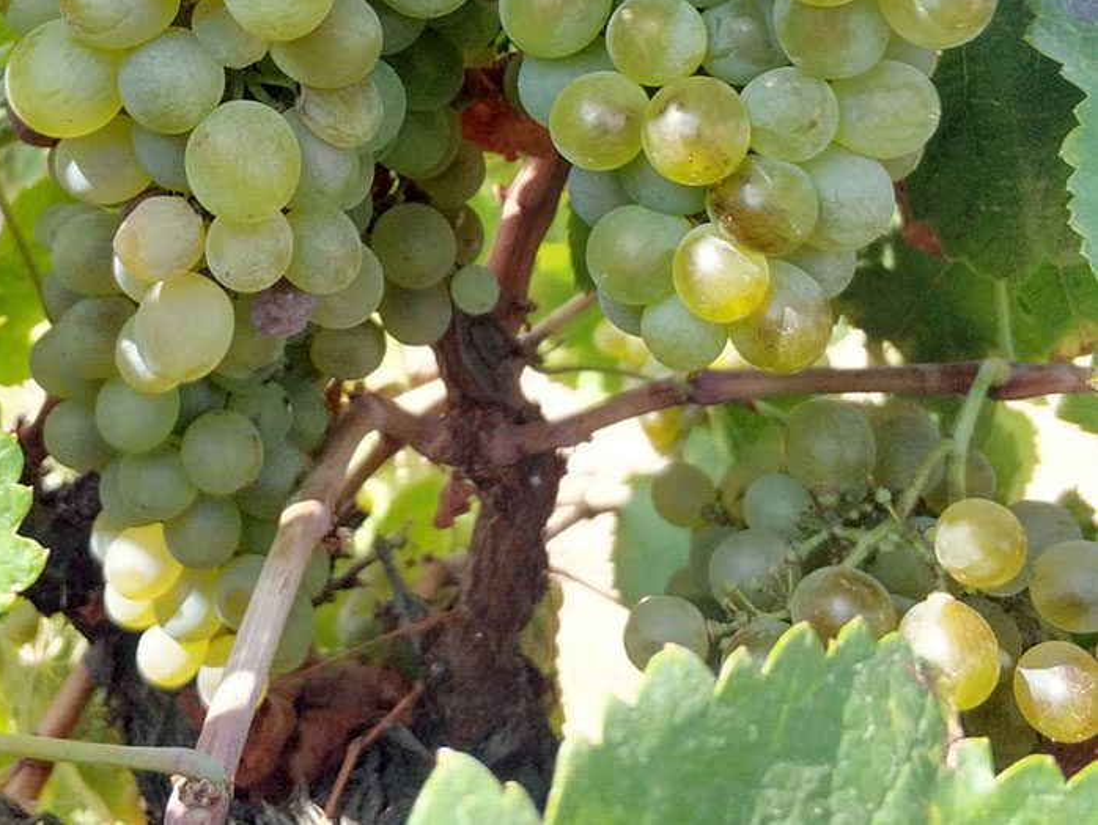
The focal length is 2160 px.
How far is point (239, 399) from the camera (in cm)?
31.9
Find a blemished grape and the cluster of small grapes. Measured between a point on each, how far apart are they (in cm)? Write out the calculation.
Blemished grape: pixel (954, 649), depth ≈ 28.6 cm
Cluster of small grapes: pixel (217, 35), depth ≈ 27.8 cm
Difference across the image ≈ 12.6 cm
Depth difference = 28.6 − 27.8 = 0.8 cm
Distance = √(difference across the image² + depth difference²) = √(12.6² + 0.8²) = 12.6 cm
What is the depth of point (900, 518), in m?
0.316
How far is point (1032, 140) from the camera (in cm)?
33.4
